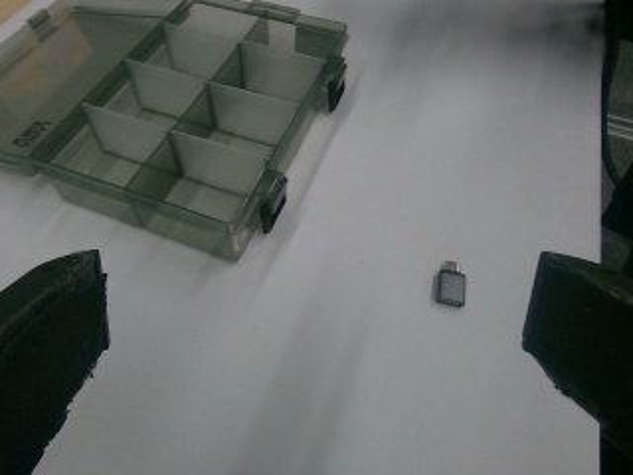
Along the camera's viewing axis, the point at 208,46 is 307 mm out.
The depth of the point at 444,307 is 246 mm.
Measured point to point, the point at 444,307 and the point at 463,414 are 56 mm apart.
